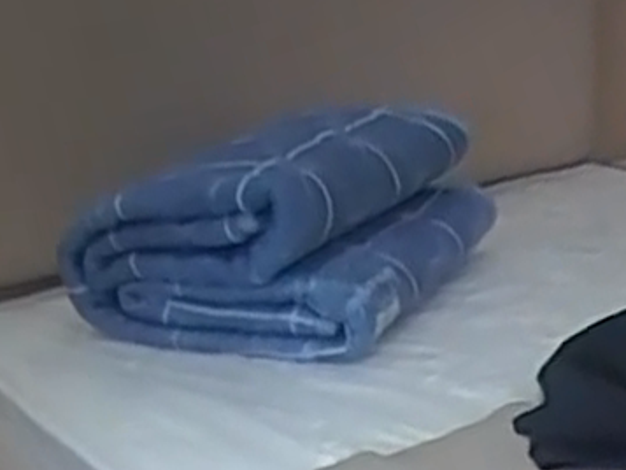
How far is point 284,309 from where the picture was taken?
1.184 meters

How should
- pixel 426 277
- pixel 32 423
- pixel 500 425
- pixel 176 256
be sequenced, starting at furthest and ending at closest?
pixel 426 277 > pixel 176 256 > pixel 32 423 > pixel 500 425

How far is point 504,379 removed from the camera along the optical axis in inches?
43.70

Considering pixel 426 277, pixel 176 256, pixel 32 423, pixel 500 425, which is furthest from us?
pixel 426 277

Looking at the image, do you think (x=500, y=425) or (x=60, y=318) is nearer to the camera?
(x=500, y=425)

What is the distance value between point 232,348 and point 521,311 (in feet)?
1.062

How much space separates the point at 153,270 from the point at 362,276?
220 millimetres

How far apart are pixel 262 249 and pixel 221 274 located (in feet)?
0.204

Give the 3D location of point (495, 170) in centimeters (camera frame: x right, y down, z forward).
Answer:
(30.5, -10.7, 198.1)

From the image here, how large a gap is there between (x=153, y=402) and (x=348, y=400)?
0.181 m

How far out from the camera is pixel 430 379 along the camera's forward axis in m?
1.114

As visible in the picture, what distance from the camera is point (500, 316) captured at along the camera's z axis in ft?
4.214

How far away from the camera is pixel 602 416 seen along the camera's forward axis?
0.955 meters

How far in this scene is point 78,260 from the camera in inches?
49.49

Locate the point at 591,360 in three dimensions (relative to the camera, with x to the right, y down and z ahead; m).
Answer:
(0.244, 0.110, 1.040)

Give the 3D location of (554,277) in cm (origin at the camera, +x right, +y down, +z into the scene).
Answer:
(28.5, 5.1, 140.0)

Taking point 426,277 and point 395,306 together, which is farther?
point 426,277

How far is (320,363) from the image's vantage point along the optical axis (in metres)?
1.171

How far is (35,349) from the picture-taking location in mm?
1252

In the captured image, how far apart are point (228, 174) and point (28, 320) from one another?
13.46 inches

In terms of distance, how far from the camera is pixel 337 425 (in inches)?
40.39

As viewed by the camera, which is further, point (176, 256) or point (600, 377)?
point (176, 256)

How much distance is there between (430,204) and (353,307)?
27.1 cm
